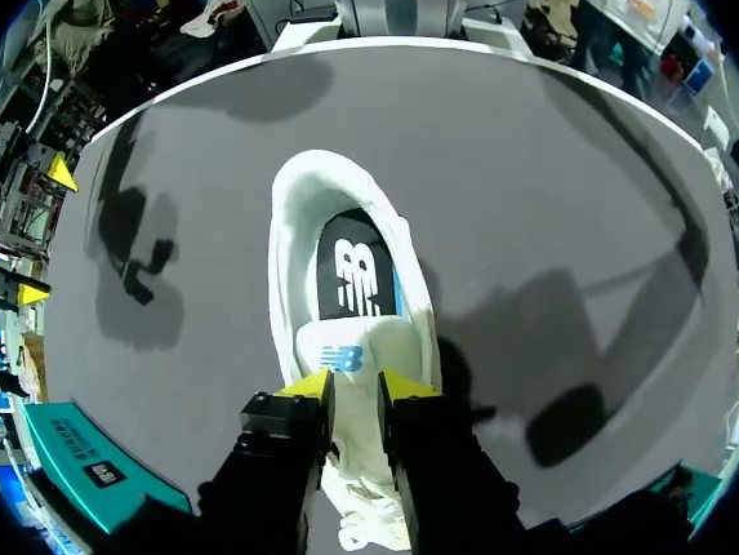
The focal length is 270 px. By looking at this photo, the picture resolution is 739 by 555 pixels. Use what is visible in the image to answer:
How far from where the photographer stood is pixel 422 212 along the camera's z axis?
0.226 meters

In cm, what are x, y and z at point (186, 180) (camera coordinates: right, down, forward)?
(-22.6, -11.9, 26.6)

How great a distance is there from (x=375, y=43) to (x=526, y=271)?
0.355 m

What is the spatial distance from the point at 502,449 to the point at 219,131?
465mm

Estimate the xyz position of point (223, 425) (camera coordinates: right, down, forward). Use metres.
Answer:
(-0.143, 0.146, 0.212)

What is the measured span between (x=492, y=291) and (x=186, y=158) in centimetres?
38.5

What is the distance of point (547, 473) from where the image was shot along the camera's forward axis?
17.1cm

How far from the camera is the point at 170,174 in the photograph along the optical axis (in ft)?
0.895

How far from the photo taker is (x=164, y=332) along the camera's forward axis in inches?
9.27

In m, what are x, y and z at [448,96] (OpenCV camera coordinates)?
(0.088, -0.201, 0.247)

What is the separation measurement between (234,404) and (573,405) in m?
0.319

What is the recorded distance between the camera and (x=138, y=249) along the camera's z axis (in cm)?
26.0

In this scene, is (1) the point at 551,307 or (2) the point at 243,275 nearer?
(1) the point at 551,307

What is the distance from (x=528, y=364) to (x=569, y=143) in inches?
9.72

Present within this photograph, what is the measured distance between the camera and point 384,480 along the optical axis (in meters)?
0.107

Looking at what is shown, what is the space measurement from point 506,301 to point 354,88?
0.277 m

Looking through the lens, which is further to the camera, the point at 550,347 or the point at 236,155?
the point at 236,155

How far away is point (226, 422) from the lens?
0.698 feet

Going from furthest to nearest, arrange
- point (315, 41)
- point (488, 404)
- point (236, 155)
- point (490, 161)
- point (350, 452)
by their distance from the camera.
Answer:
point (315, 41)
point (236, 155)
point (490, 161)
point (488, 404)
point (350, 452)

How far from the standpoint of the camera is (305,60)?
28.3cm

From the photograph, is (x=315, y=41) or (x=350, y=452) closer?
(x=350, y=452)

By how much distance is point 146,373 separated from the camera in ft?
0.757

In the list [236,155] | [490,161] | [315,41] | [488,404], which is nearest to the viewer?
[488,404]
